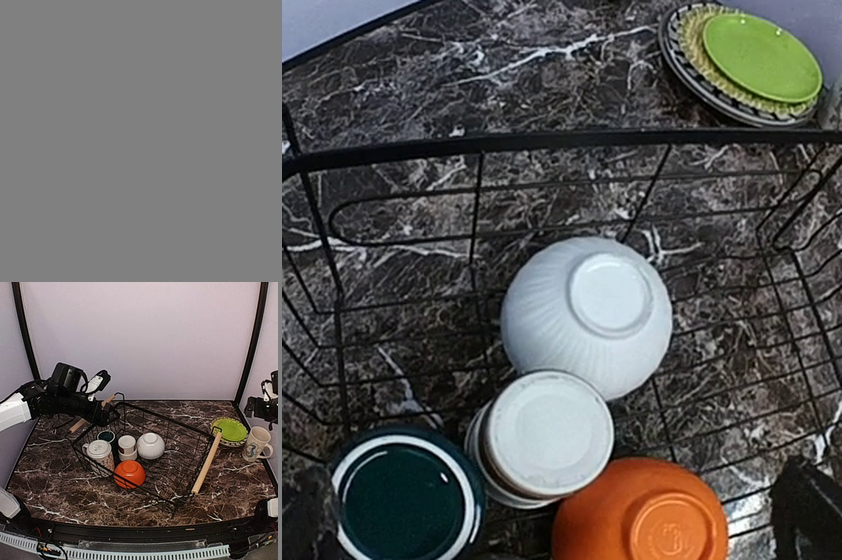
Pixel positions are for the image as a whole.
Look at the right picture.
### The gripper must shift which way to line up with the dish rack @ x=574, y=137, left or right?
Confirmed: right.

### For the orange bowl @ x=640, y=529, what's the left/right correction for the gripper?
For the orange bowl @ x=640, y=529: 4.9 cm to the right.

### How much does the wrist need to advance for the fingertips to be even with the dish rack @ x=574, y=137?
Around 22.8 cm to go.

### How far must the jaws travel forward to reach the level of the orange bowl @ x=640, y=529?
10.3 cm.

